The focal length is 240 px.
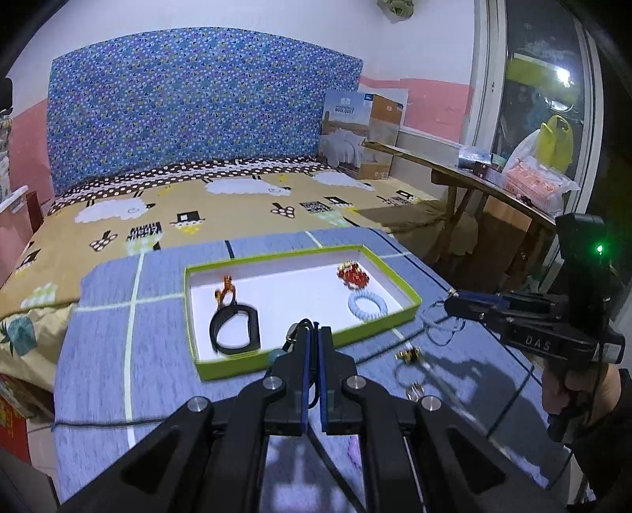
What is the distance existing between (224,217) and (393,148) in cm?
51.3

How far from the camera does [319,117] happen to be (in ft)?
4.439

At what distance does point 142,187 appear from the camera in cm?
82.2

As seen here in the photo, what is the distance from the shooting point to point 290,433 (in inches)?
2.45

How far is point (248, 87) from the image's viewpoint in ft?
3.357

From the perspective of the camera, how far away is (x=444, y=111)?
104.5 cm

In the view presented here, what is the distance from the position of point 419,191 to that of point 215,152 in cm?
118.6

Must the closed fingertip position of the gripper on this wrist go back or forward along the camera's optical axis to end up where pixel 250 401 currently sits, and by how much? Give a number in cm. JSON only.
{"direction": "back", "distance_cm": 6.4}

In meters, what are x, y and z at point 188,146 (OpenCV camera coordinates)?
(-0.667, -0.669, 1.057)

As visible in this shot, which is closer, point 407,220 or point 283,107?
point 407,220

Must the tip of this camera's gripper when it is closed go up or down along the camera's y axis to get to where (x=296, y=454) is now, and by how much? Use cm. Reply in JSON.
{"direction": "down", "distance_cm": 11.3}

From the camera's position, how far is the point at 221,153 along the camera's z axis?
1186 millimetres

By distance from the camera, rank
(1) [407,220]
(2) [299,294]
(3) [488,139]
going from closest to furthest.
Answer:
(2) [299,294]
(1) [407,220]
(3) [488,139]

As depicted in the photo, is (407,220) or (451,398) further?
(407,220)

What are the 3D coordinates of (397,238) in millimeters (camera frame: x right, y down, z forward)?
(267, -105, 729)

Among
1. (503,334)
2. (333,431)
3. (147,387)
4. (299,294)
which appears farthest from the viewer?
(299,294)

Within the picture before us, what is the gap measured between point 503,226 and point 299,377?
138.8 centimetres

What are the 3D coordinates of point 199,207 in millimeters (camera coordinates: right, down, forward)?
(-362, -204, 700)

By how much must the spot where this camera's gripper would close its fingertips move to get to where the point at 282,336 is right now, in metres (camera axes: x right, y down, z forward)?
(-0.033, 0.037, 0.131)

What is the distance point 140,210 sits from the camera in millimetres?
642

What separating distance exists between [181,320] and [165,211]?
560 mm

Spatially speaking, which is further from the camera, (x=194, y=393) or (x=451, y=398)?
(x=451, y=398)

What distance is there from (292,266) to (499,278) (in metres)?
1.241

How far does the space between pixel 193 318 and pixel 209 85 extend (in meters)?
1.282

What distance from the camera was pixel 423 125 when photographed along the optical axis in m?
1.186

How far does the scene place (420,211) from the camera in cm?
90.3

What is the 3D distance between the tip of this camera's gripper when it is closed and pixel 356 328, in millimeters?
130
